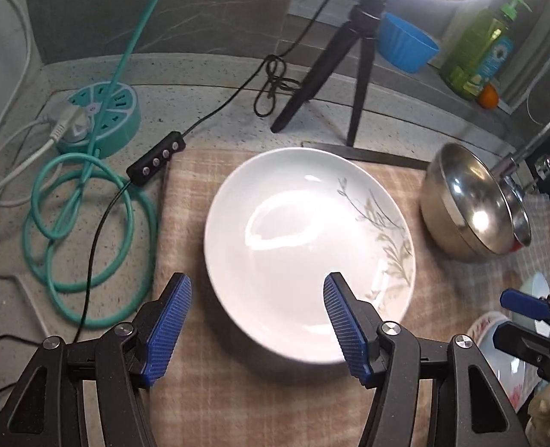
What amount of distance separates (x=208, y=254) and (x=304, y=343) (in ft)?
0.30

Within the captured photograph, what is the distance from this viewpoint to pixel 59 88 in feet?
0.84

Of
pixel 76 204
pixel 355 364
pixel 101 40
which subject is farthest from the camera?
pixel 101 40

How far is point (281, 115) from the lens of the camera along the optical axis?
300 millimetres

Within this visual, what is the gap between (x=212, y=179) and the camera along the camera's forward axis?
9.06 inches

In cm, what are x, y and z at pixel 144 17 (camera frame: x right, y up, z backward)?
(-11.5, 18.4, -16.0)

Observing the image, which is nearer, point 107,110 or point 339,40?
point 339,40

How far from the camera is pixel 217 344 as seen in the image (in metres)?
0.17

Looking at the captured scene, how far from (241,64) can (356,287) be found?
12.12 inches

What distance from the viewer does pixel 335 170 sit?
0.801ft

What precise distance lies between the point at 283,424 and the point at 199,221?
7.02 inches

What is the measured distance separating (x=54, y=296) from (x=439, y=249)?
0.40m

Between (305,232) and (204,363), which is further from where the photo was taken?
(305,232)

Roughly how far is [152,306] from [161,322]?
0.033ft

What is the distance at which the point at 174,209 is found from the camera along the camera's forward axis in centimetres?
20.1

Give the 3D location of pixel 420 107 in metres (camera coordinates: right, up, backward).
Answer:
(0.268, 0.204, -0.393)

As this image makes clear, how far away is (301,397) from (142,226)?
0.666 ft

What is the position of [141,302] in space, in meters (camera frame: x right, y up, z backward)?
(-0.111, -0.069, -0.195)

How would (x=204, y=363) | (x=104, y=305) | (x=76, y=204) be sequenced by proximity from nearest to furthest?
(x=204, y=363) < (x=104, y=305) < (x=76, y=204)

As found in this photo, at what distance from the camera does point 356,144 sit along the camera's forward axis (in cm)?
35.1

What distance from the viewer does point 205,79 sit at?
31.7 cm

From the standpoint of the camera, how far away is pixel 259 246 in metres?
0.21

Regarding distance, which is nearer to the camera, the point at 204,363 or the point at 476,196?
the point at 204,363
